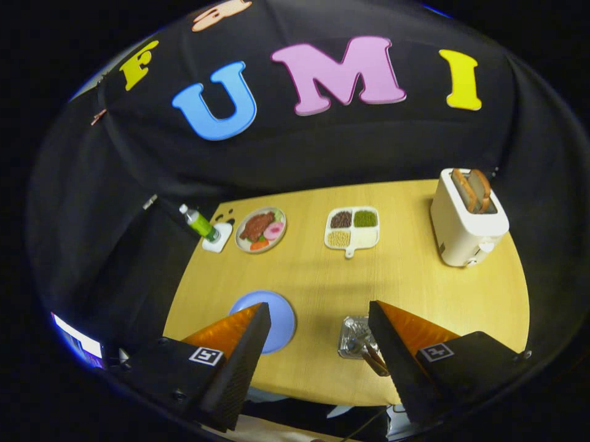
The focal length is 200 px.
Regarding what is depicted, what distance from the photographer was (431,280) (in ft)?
1.243

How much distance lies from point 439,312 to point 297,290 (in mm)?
362

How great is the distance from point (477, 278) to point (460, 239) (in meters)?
0.164

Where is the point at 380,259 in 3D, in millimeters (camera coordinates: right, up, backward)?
(220, -115, -478)

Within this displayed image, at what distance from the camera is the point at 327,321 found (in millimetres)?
412

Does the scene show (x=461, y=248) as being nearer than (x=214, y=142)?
Yes

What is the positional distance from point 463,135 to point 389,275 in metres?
0.633

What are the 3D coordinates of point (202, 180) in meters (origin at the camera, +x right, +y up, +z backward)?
(-0.471, 0.234, -0.927)

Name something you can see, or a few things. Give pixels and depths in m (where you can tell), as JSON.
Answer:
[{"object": "wire cutlery holder", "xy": [352, 334]}, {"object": "white toaster", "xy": [465, 221], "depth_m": 0.282}, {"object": "green bottle", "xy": [200, 223], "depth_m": 0.721}, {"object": "blue plate", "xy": [278, 316], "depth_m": 0.462}]

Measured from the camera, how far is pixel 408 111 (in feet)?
1.568

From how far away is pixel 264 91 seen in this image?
1.724 ft

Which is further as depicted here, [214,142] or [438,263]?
[214,142]

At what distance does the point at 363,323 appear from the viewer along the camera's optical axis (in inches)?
13.71

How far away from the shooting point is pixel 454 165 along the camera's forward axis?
0.579 meters

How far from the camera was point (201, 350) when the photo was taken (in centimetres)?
6.7

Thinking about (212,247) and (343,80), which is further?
(212,247)

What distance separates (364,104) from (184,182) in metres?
0.936

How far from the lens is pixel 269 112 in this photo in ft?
1.951
